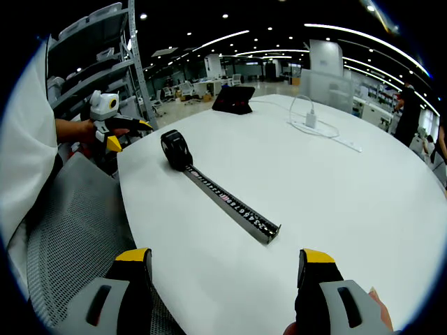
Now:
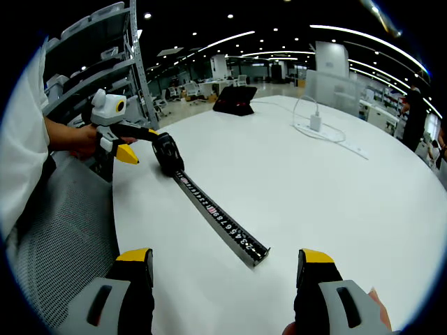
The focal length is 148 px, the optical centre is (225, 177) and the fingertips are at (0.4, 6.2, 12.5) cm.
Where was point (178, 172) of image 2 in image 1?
[187, 167]
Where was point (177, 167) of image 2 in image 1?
[187, 162]
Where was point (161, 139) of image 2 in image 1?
[171, 136]
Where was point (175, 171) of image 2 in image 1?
[185, 165]
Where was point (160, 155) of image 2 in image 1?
[169, 151]
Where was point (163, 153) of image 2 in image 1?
[174, 148]
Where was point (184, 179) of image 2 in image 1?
[194, 173]
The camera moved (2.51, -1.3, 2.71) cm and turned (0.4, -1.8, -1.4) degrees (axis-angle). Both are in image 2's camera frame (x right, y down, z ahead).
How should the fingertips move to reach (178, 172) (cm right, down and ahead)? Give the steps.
In image 1: (187, 167)
Lens distortion: too large to triangulate
Estimated depth ≈ 30.0 cm
Right of the camera ≈ -9.9 cm
Down from the camera ≈ -0.9 cm
Offset = (right, down, depth) − fingertips = (-9.9, -0.9, 30.0) − (0.4, 6.2, 12.5) = (-10.3, -7.1, 17.5) cm
Between the fingers? no
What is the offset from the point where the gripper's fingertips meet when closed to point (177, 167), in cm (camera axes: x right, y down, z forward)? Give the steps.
In image 1: (187, 162)
Lens distortion: small
Without the rotation = (187, 162) rotated by (-0.4, 1.8, 1.4) degrees = (192, 162)
Disparity in x = 192 − 177 = 15 px
Pixels from centre = 192 − 225 = -33 px
Depth = (focal length × move right − pixels from centre × move ahead) ÷ disparity = (148 × 2.51 − (-33) × 2.71) ÷ 15 = (371.48 − (-89.43)) ÷ 15 = 460.91 ÷ 15 = 30.7 cm
Right of the camera ≈ -10.3 cm
Down from the camera ≈ -2.0 cm
Offset = (right, down, depth) − fingertips = (-10.3, -2.0, 30.7) − (0.4, 6.2, 12.5) = (-10.7, -8.2, 18.2) cm
Between the fingers? no
